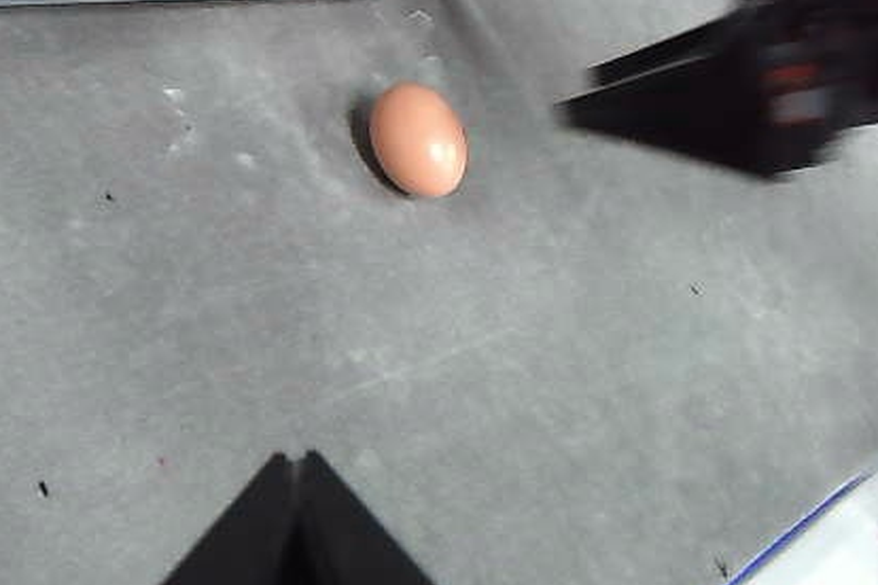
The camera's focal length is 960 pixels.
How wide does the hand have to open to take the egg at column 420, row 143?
Approximately 4.4 centimetres.
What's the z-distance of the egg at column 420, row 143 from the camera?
45.5 centimetres from the camera.
